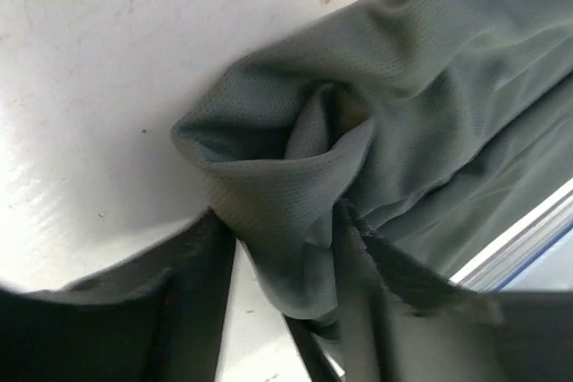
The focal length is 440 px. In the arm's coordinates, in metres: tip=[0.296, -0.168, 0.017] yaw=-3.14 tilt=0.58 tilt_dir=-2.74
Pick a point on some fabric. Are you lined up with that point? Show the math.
Fabric: pixel (441, 106)
Where the gripper would land: (283, 206)
Gap right in the picture: about 0.065 m
Gap up in the picture: about 0.020 m
Picture right, in the arm's axes = (cos(yaw), sin(yaw)) = (cos(-3.14), sin(-3.14)) = (-1.000, -0.002)
Picture up, in the arm's axes = (-sin(yaw), cos(yaw)) = (0.002, -1.000)
Move = gap right * picture right + gap up * picture up = 0.065 * (-1.000, -0.002) + 0.020 * (0.002, -1.000) = (-0.065, -0.020) m
Goal = tip + move = (0.296, -0.168) + (-0.065, -0.020) = (0.231, -0.188) m
Distance to move = sqrt((-0.065)^2 + (-0.020)^2) = 0.068 m
Lined up (within 0.02 m)? 0.068 >= 0.02, so no
